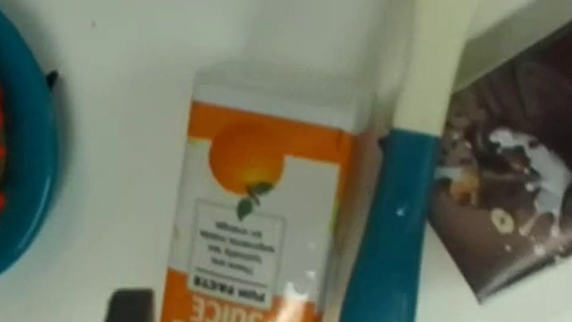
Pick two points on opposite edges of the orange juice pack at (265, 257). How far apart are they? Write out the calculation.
True size ≈ 3.8 cm
Edges: (171, 242), (330, 268)
Size in the image = √((330 - 171)² + (268 - 242)²) = 161 px
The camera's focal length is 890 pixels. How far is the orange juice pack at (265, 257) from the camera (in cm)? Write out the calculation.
Depth = focal length · true size / size in the image = 890 · 3.8 / 161 = 21.0 cm
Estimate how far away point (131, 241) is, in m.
0.265
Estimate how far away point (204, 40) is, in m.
0.245
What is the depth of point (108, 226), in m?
0.266
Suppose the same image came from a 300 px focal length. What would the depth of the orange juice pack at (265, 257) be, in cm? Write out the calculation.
Depth = focal length · true size / size in the image = 300 · 3.8 / 161 = 7.1 cm
